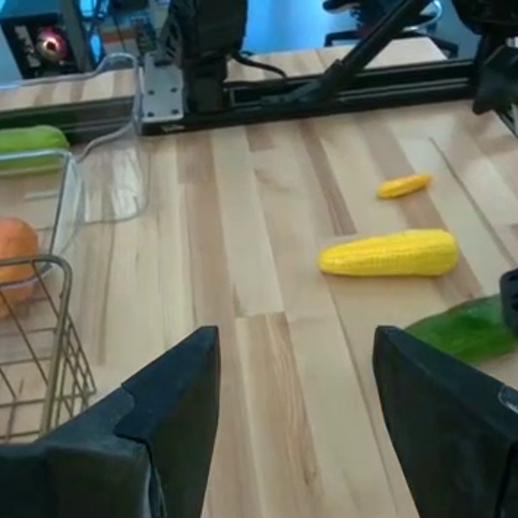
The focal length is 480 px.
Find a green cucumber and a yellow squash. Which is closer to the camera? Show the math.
Green cucumber: at (468, 329), depth ≈ 35.5 cm
Yellow squash: at (388, 252), depth ≈ 41.5 cm
Depths: 35.5 < 41.5
Closer to the camera: green cucumber
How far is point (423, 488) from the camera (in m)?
0.083
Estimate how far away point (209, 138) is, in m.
0.597
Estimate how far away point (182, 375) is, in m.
0.080
